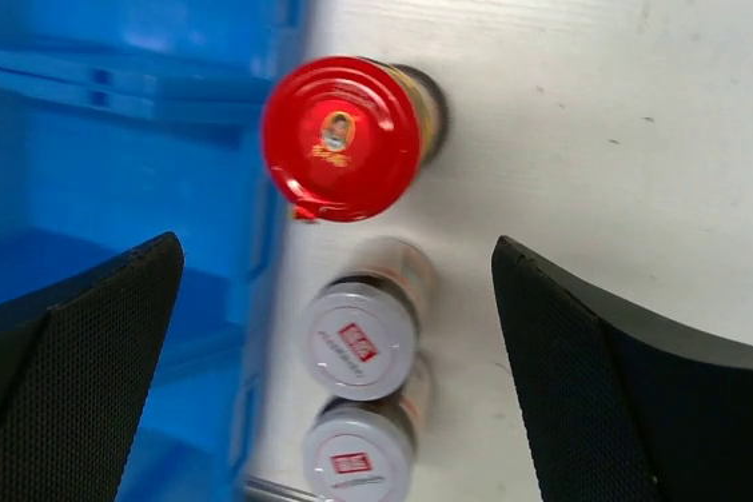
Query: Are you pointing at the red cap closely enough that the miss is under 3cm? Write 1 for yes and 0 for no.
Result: 1
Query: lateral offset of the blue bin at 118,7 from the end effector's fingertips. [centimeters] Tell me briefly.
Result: Estimate: 16.3cm left.
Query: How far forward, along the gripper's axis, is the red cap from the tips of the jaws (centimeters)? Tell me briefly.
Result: Around 6.6cm forward.
